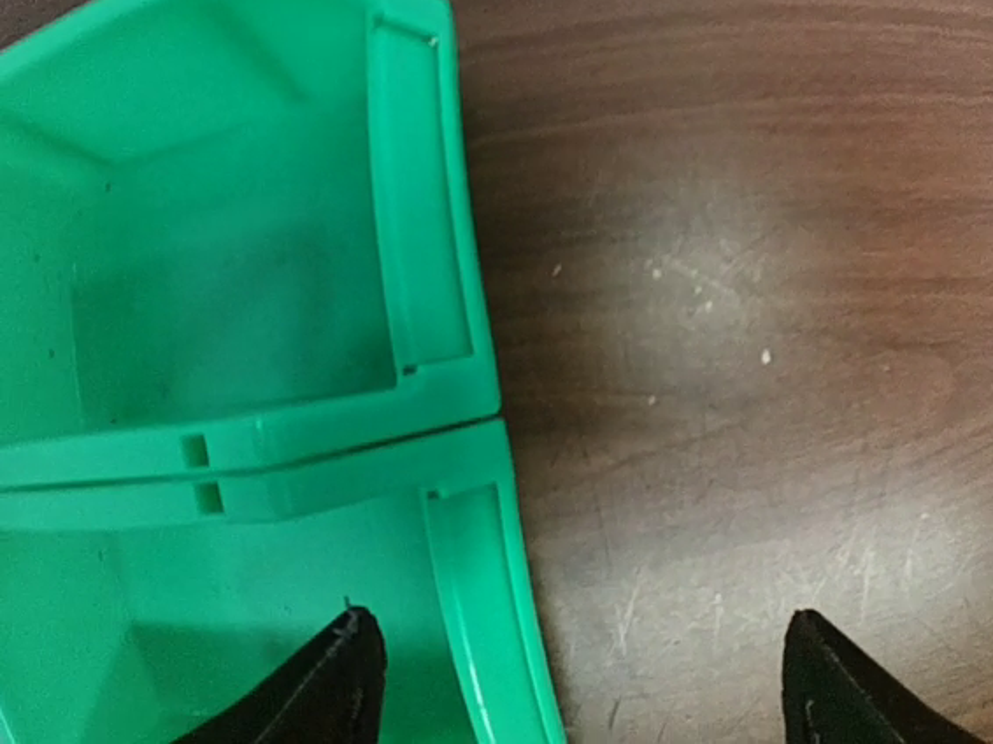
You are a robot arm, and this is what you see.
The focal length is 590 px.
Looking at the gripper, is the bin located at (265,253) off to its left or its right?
The bin located at (265,253)? left.
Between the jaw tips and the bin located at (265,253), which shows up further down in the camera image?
In the camera image, the jaw tips appear further down.
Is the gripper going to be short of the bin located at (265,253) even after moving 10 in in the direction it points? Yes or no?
no
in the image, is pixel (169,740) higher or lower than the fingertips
In the image, pixel (169,740) appears lower than the fingertips.
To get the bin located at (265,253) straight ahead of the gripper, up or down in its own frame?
The gripper should go up.
